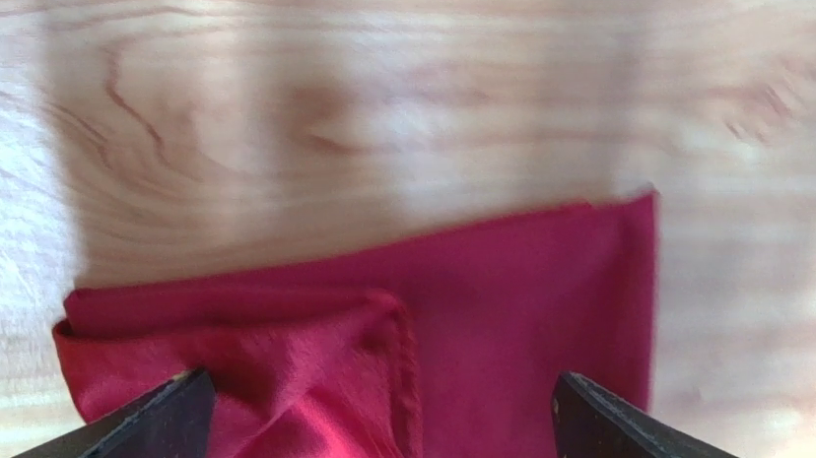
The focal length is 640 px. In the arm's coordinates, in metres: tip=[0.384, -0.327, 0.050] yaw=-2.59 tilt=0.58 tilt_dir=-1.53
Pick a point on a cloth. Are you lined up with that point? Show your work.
Cloth: at (382, 353)
Going straight down, the gripper lands at: (351, 341)
Gap right in the picture: about 0.009 m
Gap up in the picture: about -0.006 m
Picture right, in the arm's axes = (cos(yaw), sin(yaw)) = (cos(-2.59), sin(-2.59)) = (-0.852, -0.524)
Picture up, in the arm's axes = (-sin(yaw), cos(yaw)) = (0.524, -0.852)
Move = gap right * picture right + gap up * picture up = 0.009 * (-0.852, -0.524) + (-0.006) * (0.524, -0.852) = (-0.011, 0.000) m
Target = tip + move = (0.384, -0.327) + (-0.011, 0.000) = (0.373, -0.327) m
Distance to move = sqrt((-0.011)^2 + 0.000^2) = 0.011 m
Lined up (within 0.02 m)? 0.011 < 0.02, so yes
